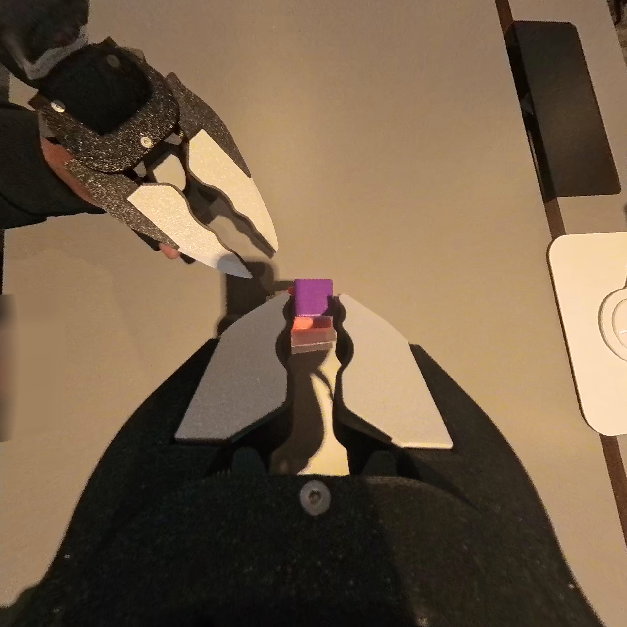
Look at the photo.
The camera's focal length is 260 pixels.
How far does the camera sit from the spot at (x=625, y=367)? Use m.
Around 0.30m.
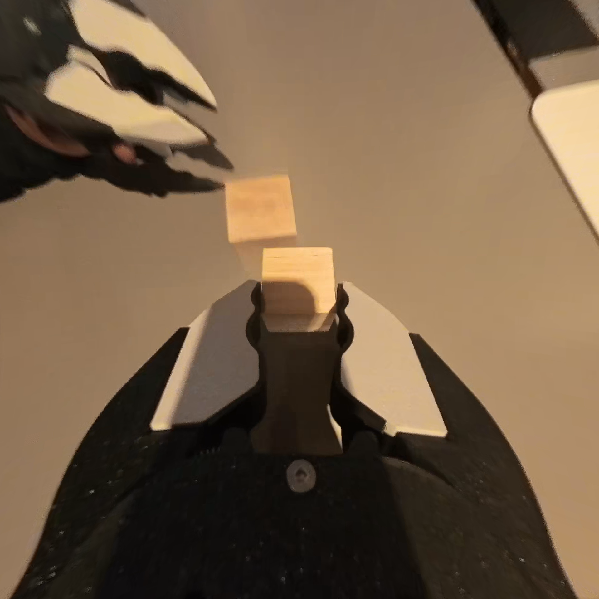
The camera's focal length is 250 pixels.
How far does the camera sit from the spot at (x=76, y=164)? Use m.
Around 0.26m.
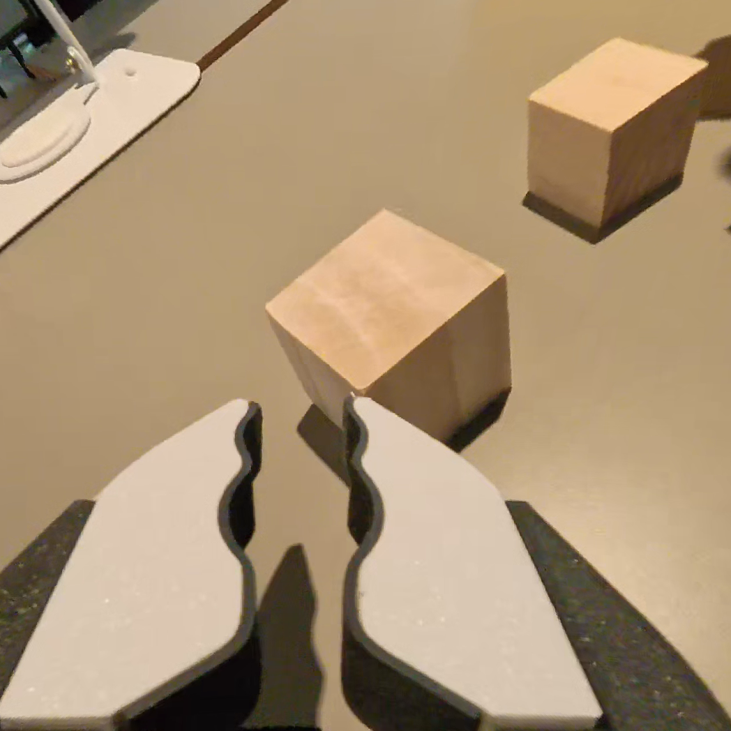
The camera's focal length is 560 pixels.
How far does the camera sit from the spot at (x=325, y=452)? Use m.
Around 0.20m.
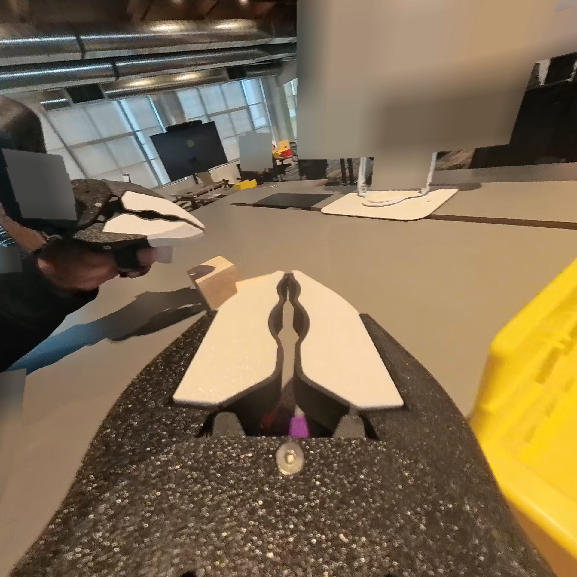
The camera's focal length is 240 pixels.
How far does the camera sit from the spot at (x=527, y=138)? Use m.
Around 1.84m.
